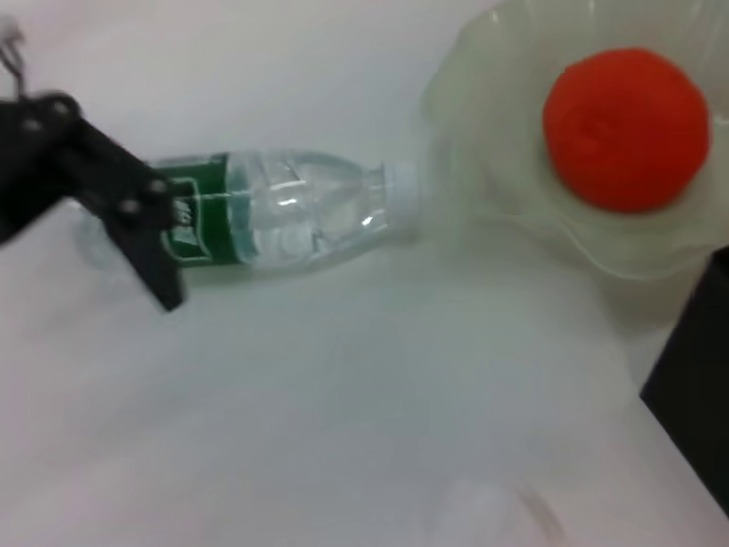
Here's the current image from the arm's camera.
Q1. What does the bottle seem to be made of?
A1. It seems to be made of clear plastic.

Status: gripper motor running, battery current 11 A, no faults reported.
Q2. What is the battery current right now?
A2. The battery current is 11 A.

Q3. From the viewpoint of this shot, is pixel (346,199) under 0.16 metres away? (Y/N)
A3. N.

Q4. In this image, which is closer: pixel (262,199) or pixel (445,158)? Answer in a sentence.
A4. Pixel (262,199) is nearer the lens.

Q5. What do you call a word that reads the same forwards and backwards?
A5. A palindrome

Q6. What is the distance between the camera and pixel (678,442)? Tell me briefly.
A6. Roughly 0.292 metres from the viewpoint.

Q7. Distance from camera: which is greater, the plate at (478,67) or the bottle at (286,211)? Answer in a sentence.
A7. The plate, it's more distant.

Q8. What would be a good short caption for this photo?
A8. Bottle beside a bowl with something red

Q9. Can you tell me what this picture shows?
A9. A clear bottle with a green label lies on a white surface near a pale, wavy-edged bowl holding a round red object, with black gripper parts at the left and a dark object at the right.

